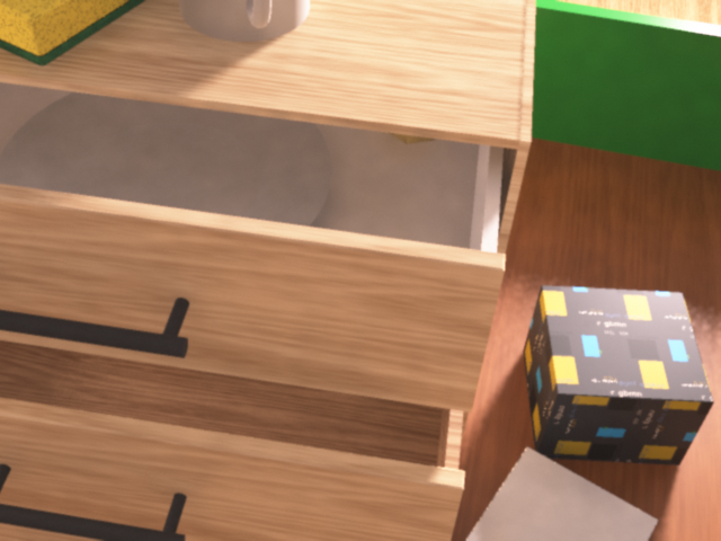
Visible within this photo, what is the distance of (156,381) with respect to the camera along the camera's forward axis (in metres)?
0.69

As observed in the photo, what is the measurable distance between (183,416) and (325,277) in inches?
9.84

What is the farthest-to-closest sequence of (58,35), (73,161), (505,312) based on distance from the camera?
(505,312), (73,161), (58,35)

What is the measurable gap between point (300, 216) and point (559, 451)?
1.143ft

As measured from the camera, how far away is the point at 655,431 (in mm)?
789

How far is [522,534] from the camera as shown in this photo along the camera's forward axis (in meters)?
0.74

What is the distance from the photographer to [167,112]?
700mm

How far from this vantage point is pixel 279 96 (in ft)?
1.72

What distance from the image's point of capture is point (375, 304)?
0.48 meters

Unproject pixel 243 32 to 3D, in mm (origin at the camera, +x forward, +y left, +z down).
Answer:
(555, 69, -142)

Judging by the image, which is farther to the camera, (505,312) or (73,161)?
(505,312)

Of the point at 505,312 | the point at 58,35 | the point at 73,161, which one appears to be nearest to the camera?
the point at 58,35

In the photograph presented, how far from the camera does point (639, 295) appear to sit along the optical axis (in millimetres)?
836

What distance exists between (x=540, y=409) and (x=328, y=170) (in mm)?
310

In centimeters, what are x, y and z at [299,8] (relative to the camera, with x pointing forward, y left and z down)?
(56.6, 3.7, -15.9)

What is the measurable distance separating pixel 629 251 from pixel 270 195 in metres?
0.51

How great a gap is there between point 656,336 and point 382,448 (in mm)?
284

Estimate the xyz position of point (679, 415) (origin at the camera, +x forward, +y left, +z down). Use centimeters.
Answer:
(77.2, -26.2, 11.9)

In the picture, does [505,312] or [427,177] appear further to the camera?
[505,312]

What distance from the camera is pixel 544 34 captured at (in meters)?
1.04

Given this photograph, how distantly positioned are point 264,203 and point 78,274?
16.8 cm

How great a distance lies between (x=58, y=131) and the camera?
2.198ft
